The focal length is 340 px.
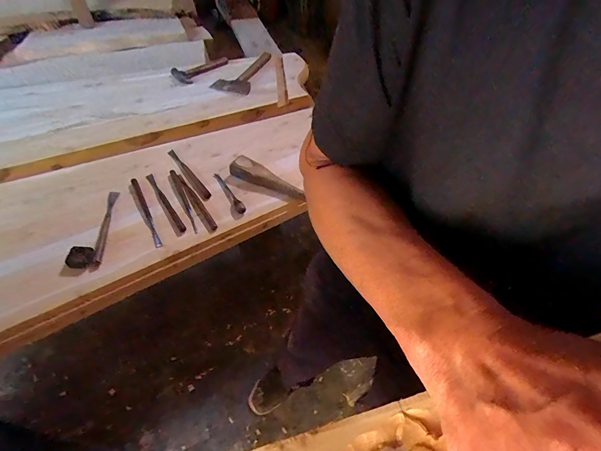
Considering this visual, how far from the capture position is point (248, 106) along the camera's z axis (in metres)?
1.382

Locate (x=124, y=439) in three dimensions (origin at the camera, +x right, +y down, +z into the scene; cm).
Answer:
(-56.5, 68.5, 108.5)

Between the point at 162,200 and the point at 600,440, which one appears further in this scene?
the point at 162,200

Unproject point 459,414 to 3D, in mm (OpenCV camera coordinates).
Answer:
(72, 86, 155)

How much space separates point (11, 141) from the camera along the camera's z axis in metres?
1.096

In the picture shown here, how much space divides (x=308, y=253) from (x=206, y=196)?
2.369 feet

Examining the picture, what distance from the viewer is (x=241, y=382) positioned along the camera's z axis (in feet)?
4.124

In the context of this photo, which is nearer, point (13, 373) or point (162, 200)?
point (162, 200)

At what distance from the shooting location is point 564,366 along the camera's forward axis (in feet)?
0.425

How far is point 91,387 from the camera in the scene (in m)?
1.257

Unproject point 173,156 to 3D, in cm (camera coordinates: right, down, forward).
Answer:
(-41.4, -22.4, 110.4)

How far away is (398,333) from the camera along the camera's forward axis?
20.7 centimetres

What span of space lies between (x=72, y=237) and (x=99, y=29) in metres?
1.359

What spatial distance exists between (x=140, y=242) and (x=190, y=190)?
221mm

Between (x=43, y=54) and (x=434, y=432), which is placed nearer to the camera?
(x=434, y=432)

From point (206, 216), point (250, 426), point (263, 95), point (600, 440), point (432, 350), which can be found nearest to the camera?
point (600, 440)

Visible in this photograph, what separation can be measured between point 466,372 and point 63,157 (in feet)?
4.195

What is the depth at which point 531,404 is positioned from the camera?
125 millimetres

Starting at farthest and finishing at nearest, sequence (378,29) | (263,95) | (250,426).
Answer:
(263,95) → (250,426) → (378,29)

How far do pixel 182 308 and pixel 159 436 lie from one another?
0.492 metres

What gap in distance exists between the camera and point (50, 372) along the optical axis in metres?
1.236

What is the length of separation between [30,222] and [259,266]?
0.843 meters

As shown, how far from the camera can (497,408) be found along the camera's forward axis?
0.136 meters
